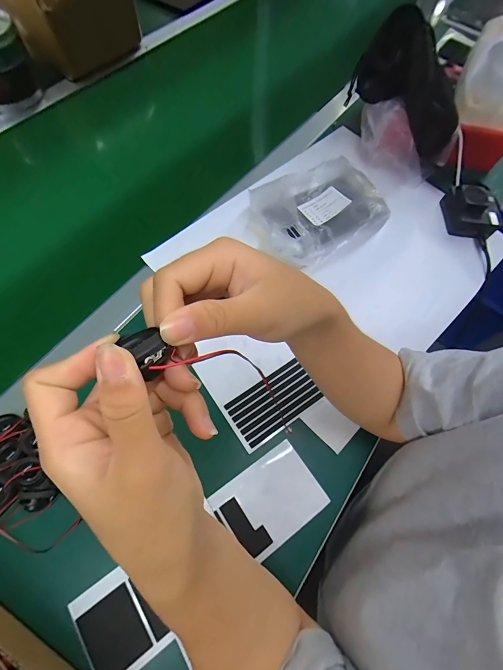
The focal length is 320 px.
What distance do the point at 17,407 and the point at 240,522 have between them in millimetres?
283

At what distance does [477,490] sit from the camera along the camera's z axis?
0.782 feet

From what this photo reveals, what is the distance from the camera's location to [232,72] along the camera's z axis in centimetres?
107.0

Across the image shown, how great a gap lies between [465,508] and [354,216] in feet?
1.247

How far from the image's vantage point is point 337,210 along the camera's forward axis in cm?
48.4

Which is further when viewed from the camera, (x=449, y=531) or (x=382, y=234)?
(x=382, y=234)

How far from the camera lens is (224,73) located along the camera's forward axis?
1076 millimetres

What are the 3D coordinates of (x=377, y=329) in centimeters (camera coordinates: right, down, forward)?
(21.9, -0.9, 55.1)

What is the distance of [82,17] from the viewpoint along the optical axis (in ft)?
1.939

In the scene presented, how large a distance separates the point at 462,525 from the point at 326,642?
13.7 cm

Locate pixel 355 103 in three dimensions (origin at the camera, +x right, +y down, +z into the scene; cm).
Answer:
(17.6, -39.1, 53.3)

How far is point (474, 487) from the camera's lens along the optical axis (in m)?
0.241

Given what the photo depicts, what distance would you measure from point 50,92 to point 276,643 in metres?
0.910

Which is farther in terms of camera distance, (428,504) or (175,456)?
(428,504)

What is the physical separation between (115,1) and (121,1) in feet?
0.044

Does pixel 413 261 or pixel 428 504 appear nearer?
pixel 428 504

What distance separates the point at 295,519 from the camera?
34.5cm

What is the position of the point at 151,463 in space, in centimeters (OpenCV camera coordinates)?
(-4.1, 5.3, 13.1)

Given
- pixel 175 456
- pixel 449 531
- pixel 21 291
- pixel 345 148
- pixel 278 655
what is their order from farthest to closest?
pixel 21 291
pixel 345 148
pixel 449 531
pixel 278 655
pixel 175 456

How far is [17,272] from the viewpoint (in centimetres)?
100.0

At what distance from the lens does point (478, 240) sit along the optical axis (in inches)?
19.94

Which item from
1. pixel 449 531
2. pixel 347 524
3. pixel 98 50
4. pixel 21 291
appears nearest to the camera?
pixel 449 531

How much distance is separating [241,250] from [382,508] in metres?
0.298
